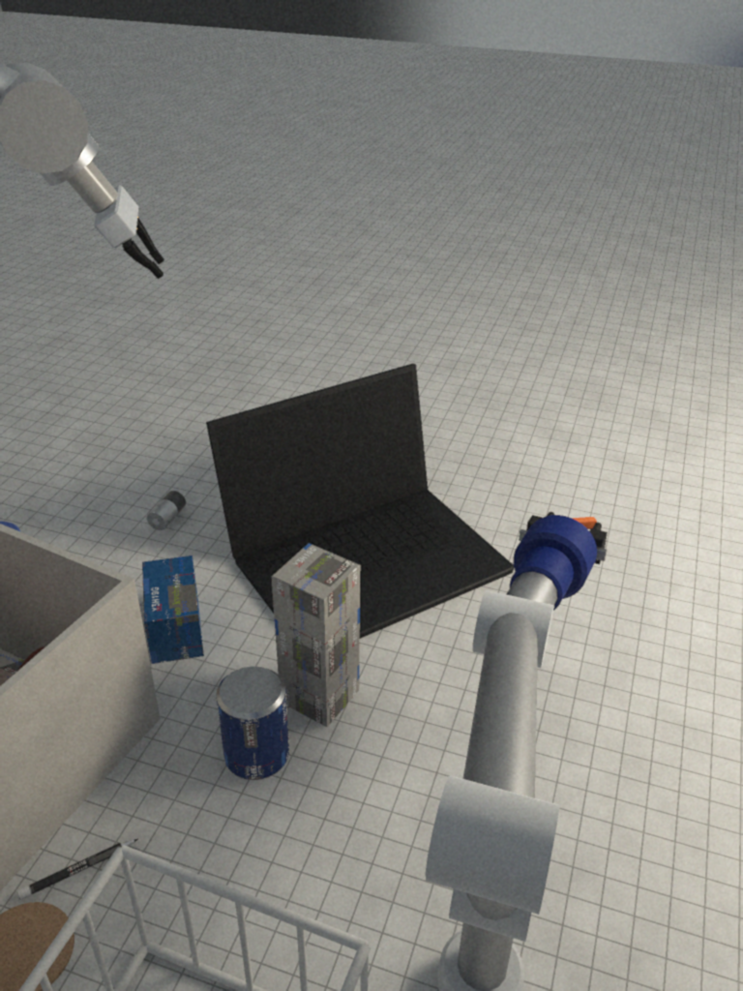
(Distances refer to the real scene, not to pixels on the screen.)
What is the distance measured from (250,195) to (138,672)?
1.97 metres

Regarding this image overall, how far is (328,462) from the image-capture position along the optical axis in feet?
4.36

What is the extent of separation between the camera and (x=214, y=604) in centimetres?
123.3

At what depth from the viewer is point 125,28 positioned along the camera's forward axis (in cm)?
494.5

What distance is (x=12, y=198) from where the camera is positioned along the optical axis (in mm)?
2599

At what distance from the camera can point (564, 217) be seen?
8.320 feet

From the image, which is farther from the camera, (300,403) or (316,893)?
(300,403)

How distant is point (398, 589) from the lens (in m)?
1.25

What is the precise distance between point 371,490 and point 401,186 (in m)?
1.65

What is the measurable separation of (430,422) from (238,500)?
1.585 ft

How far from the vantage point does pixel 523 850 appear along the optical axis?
470 mm

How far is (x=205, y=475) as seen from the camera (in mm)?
1483

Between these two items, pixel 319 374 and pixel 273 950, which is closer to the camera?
pixel 273 950

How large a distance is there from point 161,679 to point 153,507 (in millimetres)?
366

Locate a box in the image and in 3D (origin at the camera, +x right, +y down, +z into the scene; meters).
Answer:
(171, 610), at (-0.247, 0.142, 1.116)

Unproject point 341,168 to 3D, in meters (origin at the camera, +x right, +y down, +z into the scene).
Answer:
(-0.094, -1.043, 2.882)

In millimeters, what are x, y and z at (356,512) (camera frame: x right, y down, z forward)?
(-23, 26, 1382)

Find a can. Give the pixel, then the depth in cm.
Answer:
[253,722], 94.3 cm

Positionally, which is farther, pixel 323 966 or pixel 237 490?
pixel 237 490
